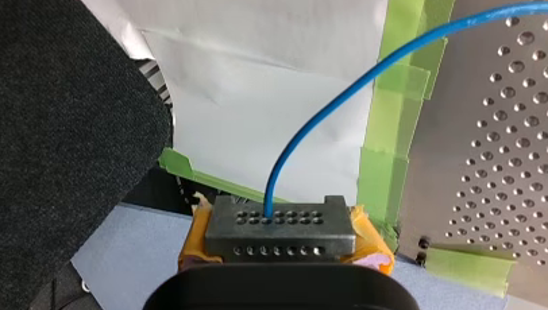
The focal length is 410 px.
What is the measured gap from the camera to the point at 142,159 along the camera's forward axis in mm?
491

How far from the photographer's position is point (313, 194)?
0.465 meters

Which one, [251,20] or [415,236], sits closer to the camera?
[251,20]

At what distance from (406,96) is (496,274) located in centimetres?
21.7

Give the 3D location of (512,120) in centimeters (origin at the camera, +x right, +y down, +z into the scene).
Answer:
(17.1, -2.5, 29.4)

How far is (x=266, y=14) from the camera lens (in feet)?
1.124

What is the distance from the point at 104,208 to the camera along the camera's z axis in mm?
459

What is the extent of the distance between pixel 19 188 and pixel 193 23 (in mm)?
233

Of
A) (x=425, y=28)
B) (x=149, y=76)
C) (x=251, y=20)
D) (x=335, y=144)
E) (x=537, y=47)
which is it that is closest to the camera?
(x=537, y=47)

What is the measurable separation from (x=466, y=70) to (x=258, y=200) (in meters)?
0.315

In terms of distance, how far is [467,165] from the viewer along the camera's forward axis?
1.108 ft

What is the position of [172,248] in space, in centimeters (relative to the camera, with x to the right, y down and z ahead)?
(-14.4, 13.2, 57.0)

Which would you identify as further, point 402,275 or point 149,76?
point 149,76

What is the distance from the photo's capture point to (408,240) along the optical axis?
0.439m

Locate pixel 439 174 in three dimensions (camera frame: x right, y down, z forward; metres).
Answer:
(0.145, 0.017, 0.358)

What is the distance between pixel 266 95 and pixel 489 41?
20.2 cm

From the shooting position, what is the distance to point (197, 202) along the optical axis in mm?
961

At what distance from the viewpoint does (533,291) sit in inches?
15.80

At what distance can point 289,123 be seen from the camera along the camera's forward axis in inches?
16.12

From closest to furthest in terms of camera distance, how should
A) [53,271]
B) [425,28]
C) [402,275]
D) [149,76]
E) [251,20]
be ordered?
[425,28] < [251,20] < [53,271] < [402,275] < [149,76]

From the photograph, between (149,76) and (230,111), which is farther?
(149,76)

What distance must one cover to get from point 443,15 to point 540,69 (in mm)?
70

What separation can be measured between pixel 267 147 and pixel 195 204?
54.7 centimetres
